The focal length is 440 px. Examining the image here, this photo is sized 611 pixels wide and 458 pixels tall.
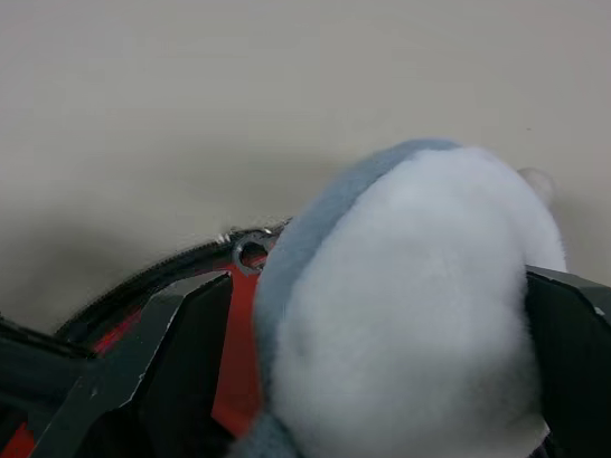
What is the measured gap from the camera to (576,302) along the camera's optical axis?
2.81 inches

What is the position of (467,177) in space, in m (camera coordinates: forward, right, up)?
(0.091, 0.034, 0.011)

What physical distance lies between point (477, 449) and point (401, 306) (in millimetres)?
30

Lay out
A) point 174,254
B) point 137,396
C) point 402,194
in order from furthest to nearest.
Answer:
1. point 174,254
2. point 402,194
3. point 137,396

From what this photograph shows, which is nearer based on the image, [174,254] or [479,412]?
[479,412]

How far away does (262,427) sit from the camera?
83 mm

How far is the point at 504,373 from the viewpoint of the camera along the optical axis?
0.259ft

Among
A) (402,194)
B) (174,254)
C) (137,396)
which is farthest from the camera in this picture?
(174,254)

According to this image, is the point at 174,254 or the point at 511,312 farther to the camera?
the point at 174,254

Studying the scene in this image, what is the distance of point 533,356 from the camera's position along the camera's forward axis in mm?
83

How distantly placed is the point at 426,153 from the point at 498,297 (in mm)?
32

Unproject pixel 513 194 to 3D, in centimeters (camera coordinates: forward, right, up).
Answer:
(9.7, 4.6, 0.8)

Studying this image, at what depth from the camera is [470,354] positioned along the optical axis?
0.08 metres

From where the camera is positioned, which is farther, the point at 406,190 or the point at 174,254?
the point at 174,254

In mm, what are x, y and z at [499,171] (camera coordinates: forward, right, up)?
(96, 43, 13)

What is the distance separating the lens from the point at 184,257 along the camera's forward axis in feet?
0.58

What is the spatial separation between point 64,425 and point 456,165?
81 mm

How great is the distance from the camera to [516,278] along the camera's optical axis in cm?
8.3

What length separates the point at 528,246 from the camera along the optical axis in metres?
0.10

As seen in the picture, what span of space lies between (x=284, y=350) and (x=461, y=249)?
0.04 metres

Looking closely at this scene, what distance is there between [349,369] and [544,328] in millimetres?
37

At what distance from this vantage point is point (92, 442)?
0.06 metres
